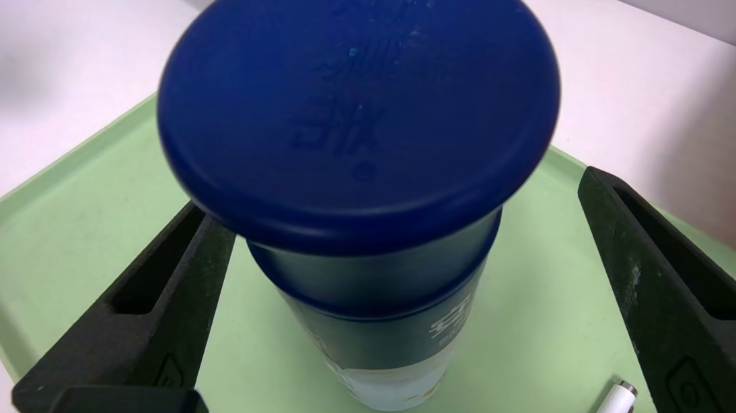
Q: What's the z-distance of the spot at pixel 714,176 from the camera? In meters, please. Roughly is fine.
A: Somewhere near 0.25m.
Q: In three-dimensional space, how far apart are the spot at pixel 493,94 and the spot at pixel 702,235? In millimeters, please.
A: I get 220mm.
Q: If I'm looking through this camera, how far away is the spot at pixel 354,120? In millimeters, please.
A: About 63mm.
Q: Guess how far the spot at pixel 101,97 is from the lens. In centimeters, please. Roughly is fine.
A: The camera is 32cm from the spot at pixel 101,97.
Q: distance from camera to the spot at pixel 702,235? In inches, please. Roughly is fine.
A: 9in or so.
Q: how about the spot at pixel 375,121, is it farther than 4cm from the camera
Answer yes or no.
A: yes
